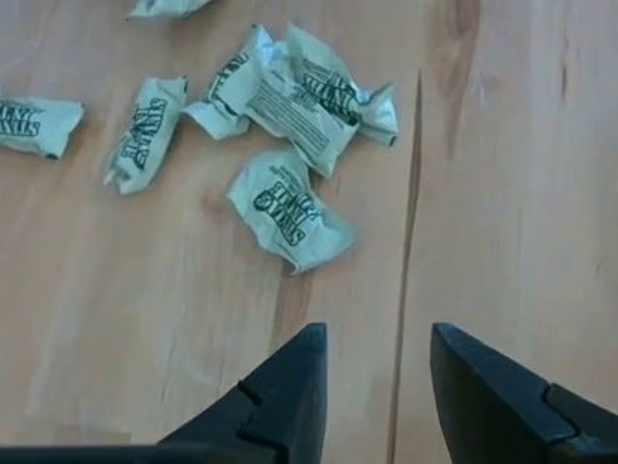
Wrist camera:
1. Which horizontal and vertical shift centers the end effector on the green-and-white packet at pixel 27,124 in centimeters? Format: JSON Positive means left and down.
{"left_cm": 14.0, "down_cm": -4.1}
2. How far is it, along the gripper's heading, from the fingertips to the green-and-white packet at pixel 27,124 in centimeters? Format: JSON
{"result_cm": 11.0}
